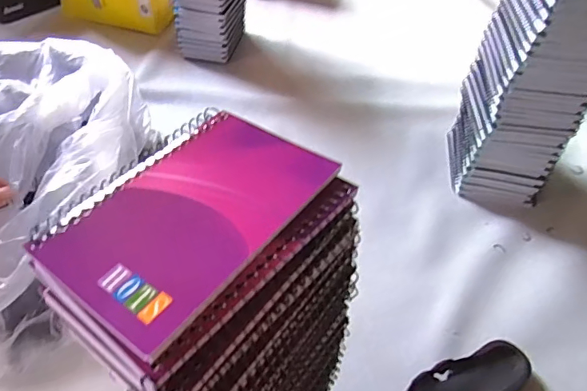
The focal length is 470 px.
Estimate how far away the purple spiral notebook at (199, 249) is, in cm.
22.0
